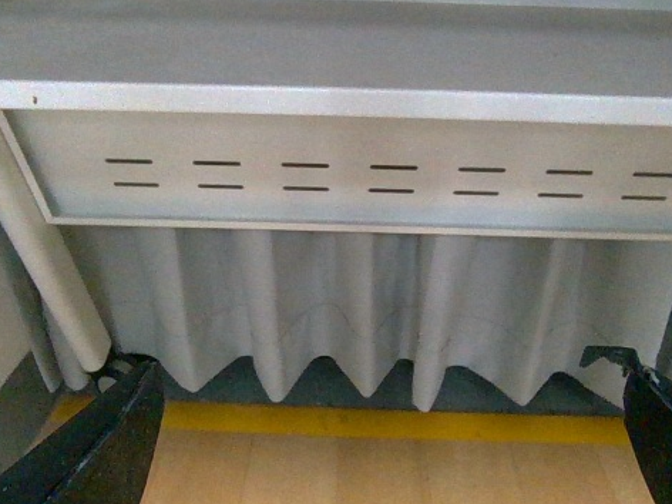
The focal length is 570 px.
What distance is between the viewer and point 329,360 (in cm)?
86.2

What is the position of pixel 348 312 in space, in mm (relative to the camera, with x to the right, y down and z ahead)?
(16, 80, 758)

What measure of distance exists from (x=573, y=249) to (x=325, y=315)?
337 millimetres

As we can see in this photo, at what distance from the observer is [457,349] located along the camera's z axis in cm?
82.4

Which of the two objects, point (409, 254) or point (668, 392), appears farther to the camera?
point (409, 254)

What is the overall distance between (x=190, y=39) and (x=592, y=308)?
0.597m

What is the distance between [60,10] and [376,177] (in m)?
0.341

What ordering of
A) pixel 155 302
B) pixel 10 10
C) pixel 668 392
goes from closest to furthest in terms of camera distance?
pixel 668 392, pixel 10 10, pixel 155 302

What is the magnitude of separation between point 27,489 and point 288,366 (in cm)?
73.9

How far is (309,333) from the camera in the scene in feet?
2.647

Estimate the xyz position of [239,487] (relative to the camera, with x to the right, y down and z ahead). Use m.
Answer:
(-0.123, 0.303, 0.729)

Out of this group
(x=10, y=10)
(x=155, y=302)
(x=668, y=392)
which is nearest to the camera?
(x=668, y=392)

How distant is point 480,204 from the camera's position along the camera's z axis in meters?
0.601

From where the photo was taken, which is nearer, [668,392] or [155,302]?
[668,392]

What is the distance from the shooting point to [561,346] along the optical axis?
0.796 meters

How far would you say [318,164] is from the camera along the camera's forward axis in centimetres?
56.7

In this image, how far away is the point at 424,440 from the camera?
2.618ft

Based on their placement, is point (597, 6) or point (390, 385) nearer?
point (597, 6)

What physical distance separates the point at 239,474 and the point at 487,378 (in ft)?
1.230

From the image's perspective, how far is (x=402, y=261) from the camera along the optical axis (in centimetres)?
74.2

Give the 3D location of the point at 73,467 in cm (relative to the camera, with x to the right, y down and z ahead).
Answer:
(-3.4, 2.8, 7.2)

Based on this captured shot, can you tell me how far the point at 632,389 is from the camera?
0.097 metres

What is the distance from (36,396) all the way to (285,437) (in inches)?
13.34
